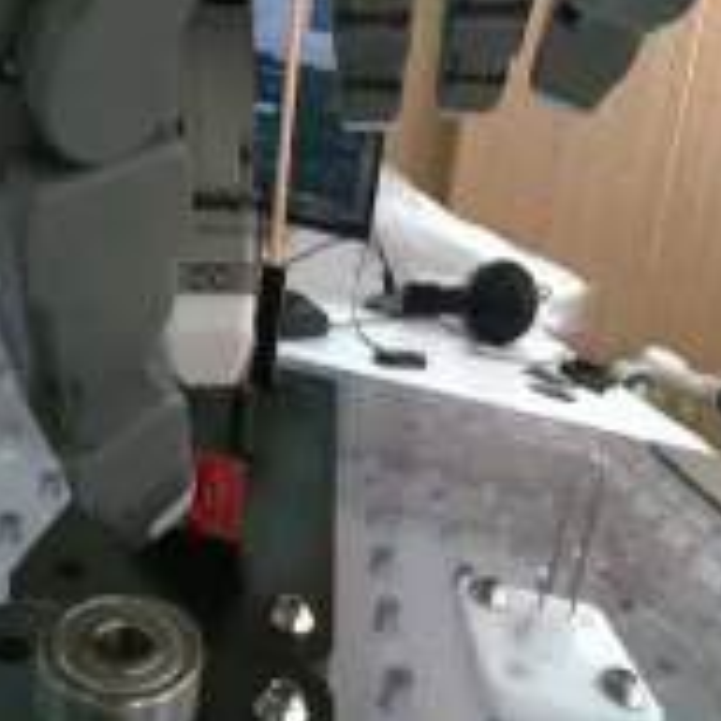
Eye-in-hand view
> Report the depth value at the point at (507,269). (in centimetres)
96.7
> The black plate seen at (287,475) vs the point at (545,273), which is nearer the lens?
black plate seen at (287,475)
> How far would I have to move to get from the point at (559,208) to the black plate seen at (287,475) in a straight line? (in centimetres)
248.4
> What's the spatial distance between the point at (21,437) and the point at (81,671)? (in centimetres)
14.0
